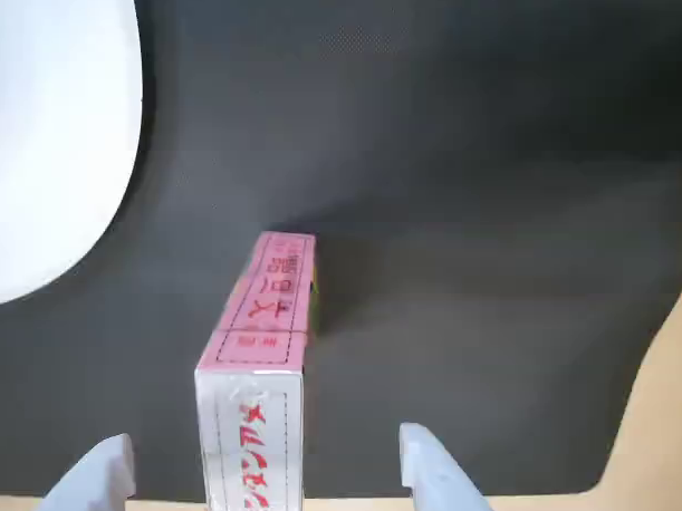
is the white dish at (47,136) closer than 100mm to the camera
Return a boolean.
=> False
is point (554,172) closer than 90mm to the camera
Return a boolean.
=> False
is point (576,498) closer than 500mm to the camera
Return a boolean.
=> True
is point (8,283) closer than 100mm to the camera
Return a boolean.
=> False
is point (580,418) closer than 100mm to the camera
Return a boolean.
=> False
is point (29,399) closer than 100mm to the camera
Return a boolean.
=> False
